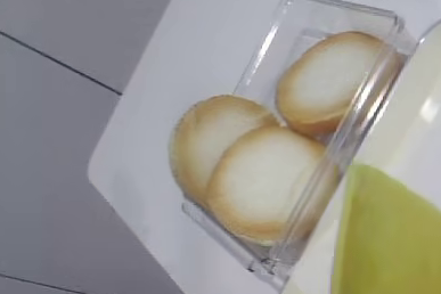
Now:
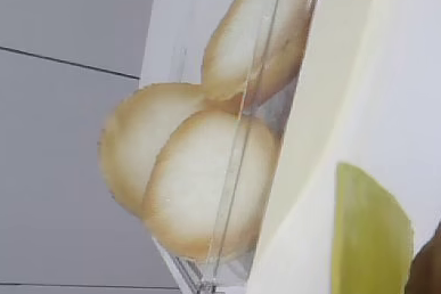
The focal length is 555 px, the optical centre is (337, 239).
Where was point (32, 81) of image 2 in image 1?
out of view
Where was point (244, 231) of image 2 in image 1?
[302, 226]
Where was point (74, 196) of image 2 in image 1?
out of view
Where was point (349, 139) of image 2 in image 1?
[400, 173]
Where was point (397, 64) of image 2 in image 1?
out of view
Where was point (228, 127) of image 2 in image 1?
[297, 143]
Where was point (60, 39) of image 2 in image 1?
[22, 21]
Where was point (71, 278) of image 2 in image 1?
out of view
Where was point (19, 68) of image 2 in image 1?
out of view
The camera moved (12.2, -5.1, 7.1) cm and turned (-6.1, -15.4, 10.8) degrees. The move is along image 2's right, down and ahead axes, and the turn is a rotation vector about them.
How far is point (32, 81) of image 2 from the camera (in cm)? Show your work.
Match in image 1: out of view, so can't triangulate
Depth by eye: about 89.1 cm
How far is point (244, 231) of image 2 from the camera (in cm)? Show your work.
Match in image 1: (302, 226)
Lens distortion: small
Without the rotation = (302, 226) rotated by (6.1, 15.4, -10.8) degrees = (445, 158)
Disparity in x = 445 - 244 = 201 px
Pixels from centre = 445 - 337 = 108 px
Depth = (focal length * move right - pixels from centre * move ahead) / disparity = (555 * 12.2 - 108 * 7.1) / 201 = (6771 - 766.8) / 201 = 6004.2 / 201 = 29.9 cm
